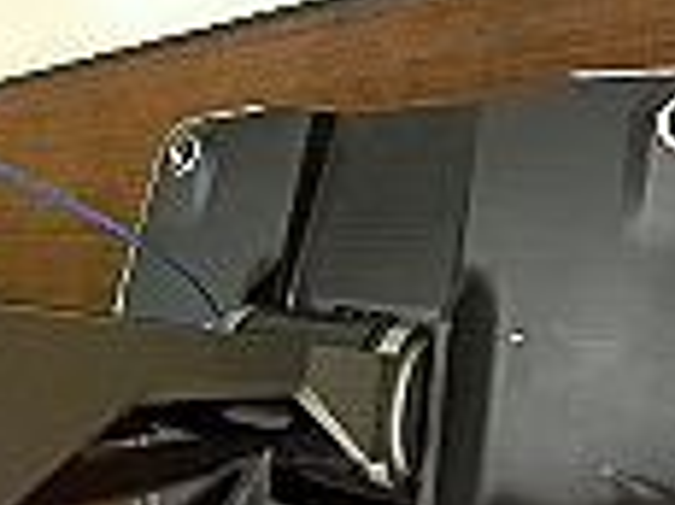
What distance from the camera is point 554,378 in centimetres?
40.3

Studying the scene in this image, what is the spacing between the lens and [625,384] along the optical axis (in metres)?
0.384

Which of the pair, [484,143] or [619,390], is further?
[484,143]

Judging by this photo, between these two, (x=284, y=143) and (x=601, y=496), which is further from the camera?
(x=284, y=143)

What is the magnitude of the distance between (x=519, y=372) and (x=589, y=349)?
0.056 metres

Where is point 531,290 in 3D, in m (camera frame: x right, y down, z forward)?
(0.158, 0.031, 0.428)

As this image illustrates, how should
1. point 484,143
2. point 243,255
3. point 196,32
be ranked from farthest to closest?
1. point 196,32
2. point 243,255
3. point 484,143

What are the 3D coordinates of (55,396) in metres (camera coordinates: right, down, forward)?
(-0.090, 0.046, 0.174)

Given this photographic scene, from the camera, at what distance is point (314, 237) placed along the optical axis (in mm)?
585

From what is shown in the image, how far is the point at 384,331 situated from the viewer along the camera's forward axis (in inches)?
15.72

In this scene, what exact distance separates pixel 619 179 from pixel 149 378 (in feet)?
1.260

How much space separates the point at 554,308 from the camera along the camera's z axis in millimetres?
418

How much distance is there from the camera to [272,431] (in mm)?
324

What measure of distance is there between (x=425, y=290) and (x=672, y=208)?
0.697 feet

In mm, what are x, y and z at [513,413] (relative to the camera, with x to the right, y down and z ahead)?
(136, 125, 406)

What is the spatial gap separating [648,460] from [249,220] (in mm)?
431

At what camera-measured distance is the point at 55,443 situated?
6.86 inches

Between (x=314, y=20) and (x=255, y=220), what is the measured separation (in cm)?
40.1

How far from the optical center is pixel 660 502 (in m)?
0.106

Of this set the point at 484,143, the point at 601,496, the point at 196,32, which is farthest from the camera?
the point at 196,32

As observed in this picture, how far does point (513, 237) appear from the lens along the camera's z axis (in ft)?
1.463

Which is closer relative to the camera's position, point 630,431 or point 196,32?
point 630,431

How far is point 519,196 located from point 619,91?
0.120 meters
